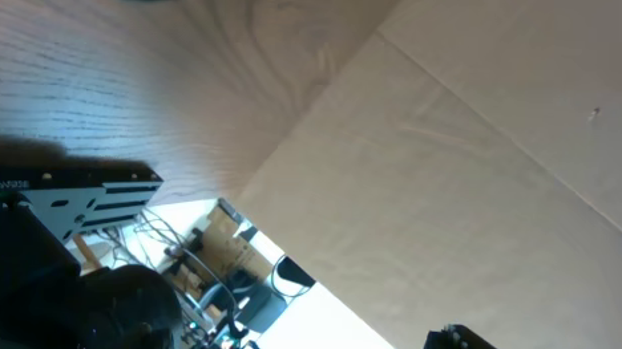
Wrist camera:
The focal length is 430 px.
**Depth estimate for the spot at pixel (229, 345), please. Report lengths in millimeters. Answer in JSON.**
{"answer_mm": 2123}

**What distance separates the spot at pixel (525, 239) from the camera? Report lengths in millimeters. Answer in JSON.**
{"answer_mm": 723}

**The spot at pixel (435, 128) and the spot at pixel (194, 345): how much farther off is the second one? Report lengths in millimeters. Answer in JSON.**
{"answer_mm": 1366}

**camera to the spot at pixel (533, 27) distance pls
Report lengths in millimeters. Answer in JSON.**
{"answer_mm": 718}

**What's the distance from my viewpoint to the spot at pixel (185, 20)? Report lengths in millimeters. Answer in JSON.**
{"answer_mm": 326}

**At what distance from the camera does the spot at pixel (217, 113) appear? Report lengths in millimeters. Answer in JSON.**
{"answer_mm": 484}

